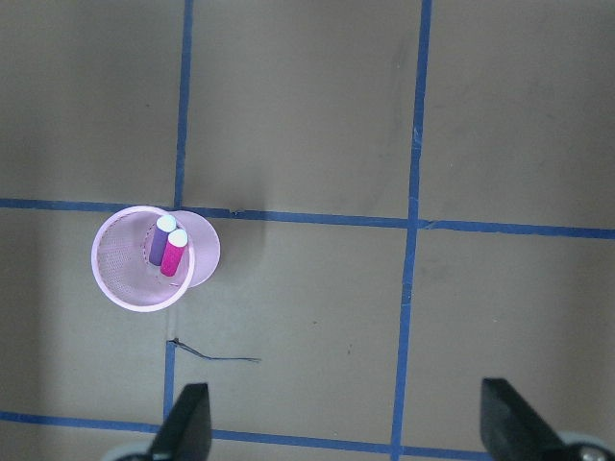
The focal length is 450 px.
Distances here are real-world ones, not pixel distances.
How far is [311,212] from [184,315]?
6.92 inches

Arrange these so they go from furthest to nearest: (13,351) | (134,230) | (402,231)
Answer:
(13,351) > (402,231) > (134,230)

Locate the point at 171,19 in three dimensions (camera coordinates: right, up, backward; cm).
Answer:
(-14.4, 22.0, -46.5)

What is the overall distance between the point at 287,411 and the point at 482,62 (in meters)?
0.412

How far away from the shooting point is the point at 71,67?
1.555ft

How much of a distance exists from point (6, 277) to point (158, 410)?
222 millimetres

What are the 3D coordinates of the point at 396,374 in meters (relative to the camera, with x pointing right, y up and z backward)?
(0.091, -0.150, -0.467)

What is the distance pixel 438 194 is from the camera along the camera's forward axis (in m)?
0.456

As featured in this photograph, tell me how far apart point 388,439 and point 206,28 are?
1.543 ft

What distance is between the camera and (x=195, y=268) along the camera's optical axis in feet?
1.367

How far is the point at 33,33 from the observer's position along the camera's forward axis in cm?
47.5

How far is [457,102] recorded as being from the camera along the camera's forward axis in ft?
1.477

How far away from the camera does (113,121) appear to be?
474 millimetres

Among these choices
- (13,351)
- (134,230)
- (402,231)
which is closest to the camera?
(134,230)

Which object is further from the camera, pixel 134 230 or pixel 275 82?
pixel 275 82

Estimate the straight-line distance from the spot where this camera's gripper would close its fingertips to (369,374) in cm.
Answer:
32.6

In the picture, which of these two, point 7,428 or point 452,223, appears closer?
point 452,223

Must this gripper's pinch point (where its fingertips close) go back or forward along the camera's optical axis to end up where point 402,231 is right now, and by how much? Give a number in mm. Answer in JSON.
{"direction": "forward", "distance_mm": 300}

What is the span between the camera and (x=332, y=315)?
0.468 m

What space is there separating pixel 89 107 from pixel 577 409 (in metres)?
0.599

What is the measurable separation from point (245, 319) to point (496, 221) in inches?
10.95

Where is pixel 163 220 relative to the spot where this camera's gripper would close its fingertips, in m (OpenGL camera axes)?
(-0.131, 0.066, -0.205)

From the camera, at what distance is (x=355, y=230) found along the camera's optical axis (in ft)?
1.518

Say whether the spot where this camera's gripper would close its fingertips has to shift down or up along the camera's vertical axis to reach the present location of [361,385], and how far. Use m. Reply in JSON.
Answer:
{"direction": "down", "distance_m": 0.105}

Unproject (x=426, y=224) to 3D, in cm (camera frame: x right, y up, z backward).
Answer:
(11.9, 0.7, -45.8)

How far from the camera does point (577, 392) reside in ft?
1.495
